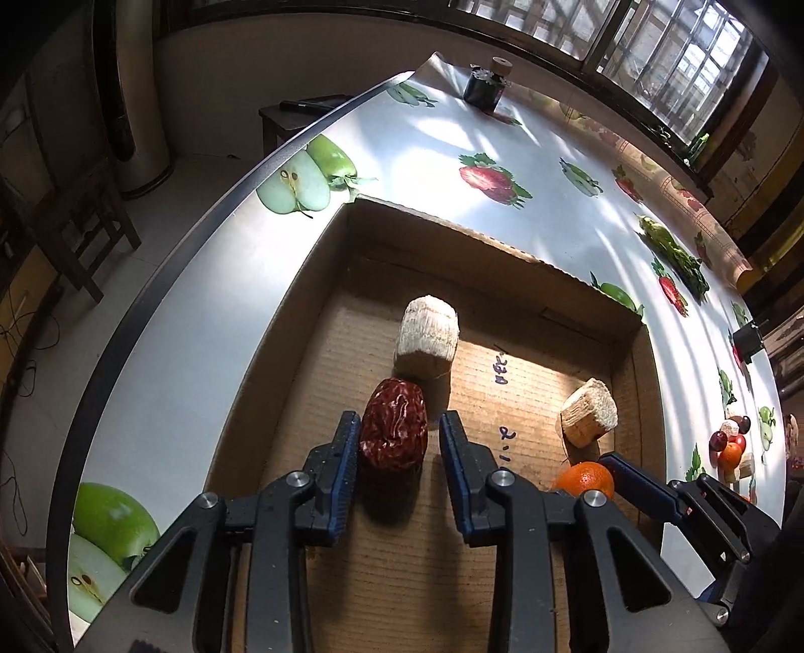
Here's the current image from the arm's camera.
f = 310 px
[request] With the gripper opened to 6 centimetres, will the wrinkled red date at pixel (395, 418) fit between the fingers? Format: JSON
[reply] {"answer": true}
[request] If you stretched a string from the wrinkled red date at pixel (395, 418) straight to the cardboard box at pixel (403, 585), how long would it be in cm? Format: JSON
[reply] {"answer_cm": 7.5}
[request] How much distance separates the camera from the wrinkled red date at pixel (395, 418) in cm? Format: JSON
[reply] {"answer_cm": 11.0}
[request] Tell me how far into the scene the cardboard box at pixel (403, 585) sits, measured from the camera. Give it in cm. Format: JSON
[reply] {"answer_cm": 9.9}
